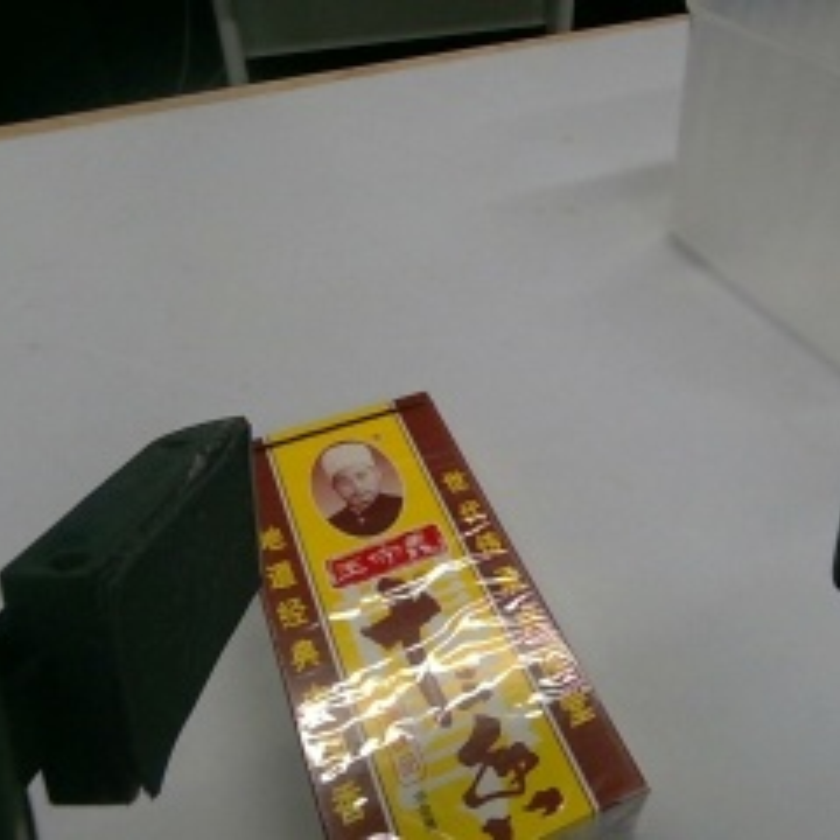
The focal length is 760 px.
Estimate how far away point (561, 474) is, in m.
0.230
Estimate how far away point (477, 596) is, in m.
0.171
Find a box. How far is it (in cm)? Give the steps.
Location: (463, 743)
Edge pixels: (286, 681), (545, 607)
Apparent size = √((545 − 286)² + (681 − 607)²) = 269 px
Real size ≈ 5.7 cm
Distance from the camera = focal length × real size / apparent size = 760 × 5.7 / 269 = 16.1 cm
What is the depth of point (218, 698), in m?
0.180
